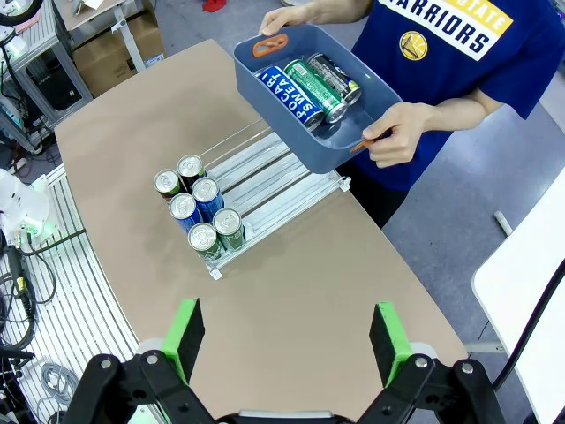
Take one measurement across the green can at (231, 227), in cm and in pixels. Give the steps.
Physical size ≈ 4.6 cm
Opposite edges: (218, 234), (241, 223)
Size in pixels = √((241 − 218)² + (234 − 223)²) = 25 px
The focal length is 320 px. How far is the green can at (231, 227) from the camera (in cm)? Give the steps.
Depth = focal length × physical size ÷ size in pixels = 320 × 4.6 ÷ 25 = 58.9 cm
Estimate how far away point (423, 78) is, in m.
0.55
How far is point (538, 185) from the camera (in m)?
1.83
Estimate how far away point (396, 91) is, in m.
0.61
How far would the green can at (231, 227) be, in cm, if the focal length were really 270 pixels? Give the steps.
Depth = focal length × physical size ÷ size in pixels = 270 × 4.6 ÷ 25 = 49.7 cm
